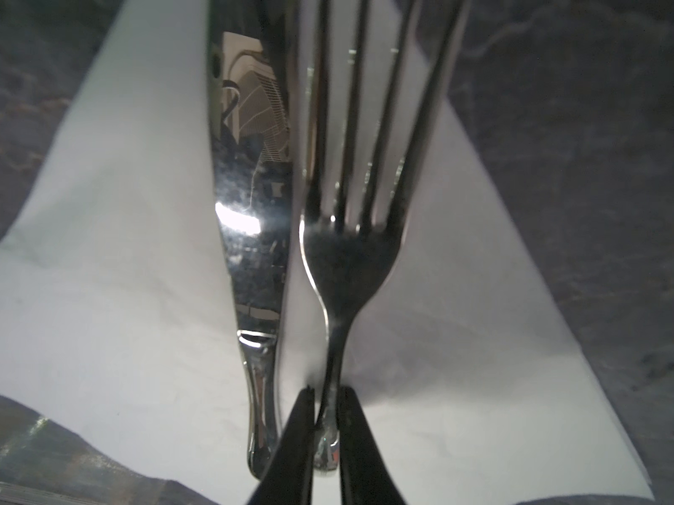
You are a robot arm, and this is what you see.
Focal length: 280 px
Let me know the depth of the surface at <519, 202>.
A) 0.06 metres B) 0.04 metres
A) 0.06 metres
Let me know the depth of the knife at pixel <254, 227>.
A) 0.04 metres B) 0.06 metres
B) 0.06 metres
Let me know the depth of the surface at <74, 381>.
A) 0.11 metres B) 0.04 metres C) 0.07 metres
A) 0.11 metres
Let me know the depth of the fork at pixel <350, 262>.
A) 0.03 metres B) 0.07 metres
B) 0.07 metres
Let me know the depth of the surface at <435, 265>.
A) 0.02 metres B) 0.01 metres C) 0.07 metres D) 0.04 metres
C) 0.07 metres
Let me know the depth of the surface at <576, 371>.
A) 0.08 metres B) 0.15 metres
A) 0.08 metres
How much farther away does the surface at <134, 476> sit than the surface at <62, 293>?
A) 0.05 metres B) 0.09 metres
B) 0.09 metres
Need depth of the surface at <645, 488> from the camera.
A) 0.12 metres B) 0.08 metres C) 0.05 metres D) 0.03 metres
A) 0.12 metres
